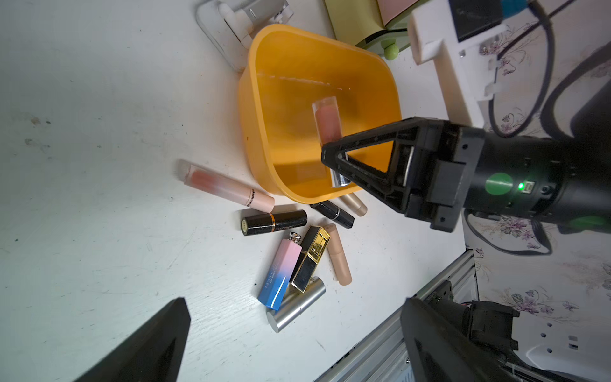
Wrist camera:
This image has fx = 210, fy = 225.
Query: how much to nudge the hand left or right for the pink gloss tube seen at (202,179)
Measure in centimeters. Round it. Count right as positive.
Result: -9
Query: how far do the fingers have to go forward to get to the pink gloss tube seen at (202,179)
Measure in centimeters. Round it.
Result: 12
